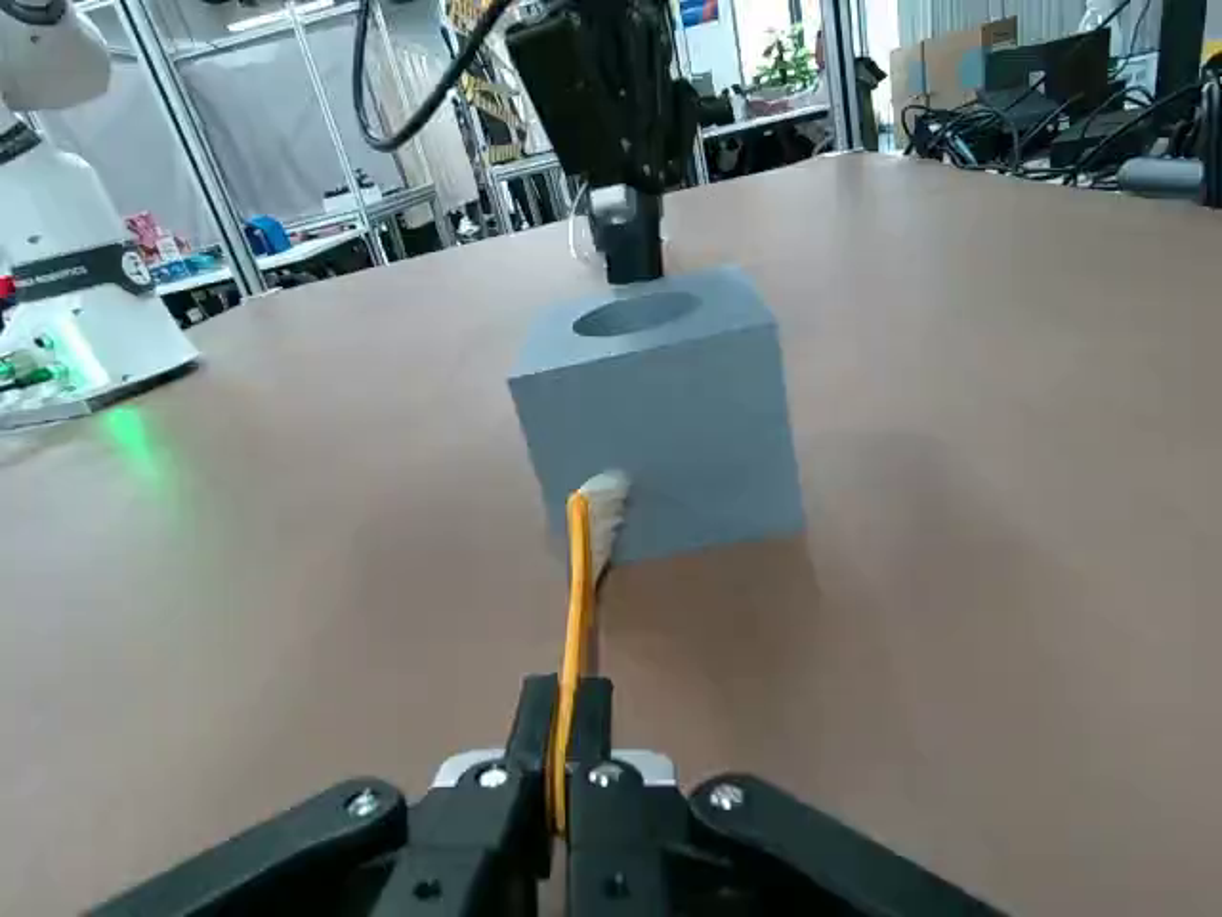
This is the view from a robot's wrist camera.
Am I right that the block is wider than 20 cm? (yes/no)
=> no
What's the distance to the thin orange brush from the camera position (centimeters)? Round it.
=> about 16 cm
